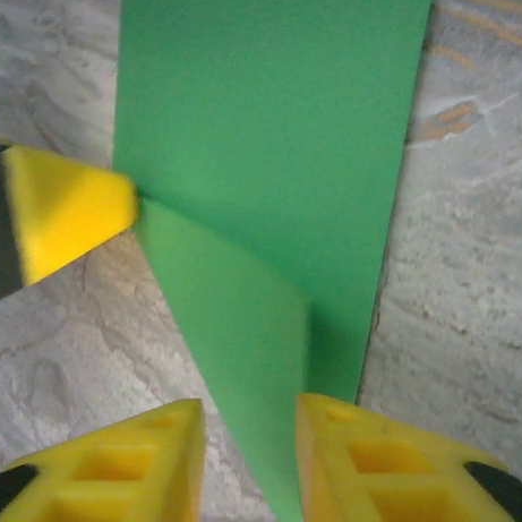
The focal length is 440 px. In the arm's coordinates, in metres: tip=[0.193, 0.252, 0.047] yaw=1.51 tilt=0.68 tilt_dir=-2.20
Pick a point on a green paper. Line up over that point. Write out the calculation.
Green paper: at (246, 315)
Going straight down, the gripper lands at: (315, 372)
Gap right in the picture ≈ -0.022 m
Gap up in the picture ≈ 0.014 m
Picture right, in the arm's axes = (cos(yaw), sin(yaw)) = (cos(1.51), sin(1.51)) = (0.061, 0.998)
Picture up, in the arm's axes = (-sin(yaw), cos(yaw)) = (-0.998, 0.061)
Move = gap right × picture right + gap up × picture up = -0.022 × (0.061, 0.998) + 0.014 × (-0.998, 0.061) = (-0.015, -0.021) m
New position = tip + move = (0.193, 0.252) + (-0.015, -0.021) = (0.178, 0.231) m
Distance to move = √((-0.015)² + (-0.021)²) = 0.026 m
Already lined up (within 0.02 m)? 0.026 ≥ 0.02, so no
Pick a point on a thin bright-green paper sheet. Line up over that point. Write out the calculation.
Thin bright-green paper sheet: at (263, 97)
Going straight down, the gripper lands at: (315, 372)
Gap right in the picture ≈ -0.015 m
Gap up in the picture ≈ 0.074 m
Picture right, in the arm's axes = (cos(yaw), sin(yaw)) = (cos(1.51), sin(1.51)) = (0.061, 0.998)
Picture up, in the arm's axes = (-sin(yaw), cos(yaw)) = (-0.998, 0.061)
Move = gap right × picture right + gap up × picture up = -0.015 × (0.061, 0.998) + 0.074 × (-0.998, 0.061) = (-0.075, -0.010) m
New position = tip + move = (0.193, 0.252) + (-0.075, -0.010) = (0.118, 0.242) m
Distance to move = √((-0.075)² + (-0.010)²) = 0.076 m
Already lined up (within 0.02 m)? 0.076 ≥ 0.02, so no
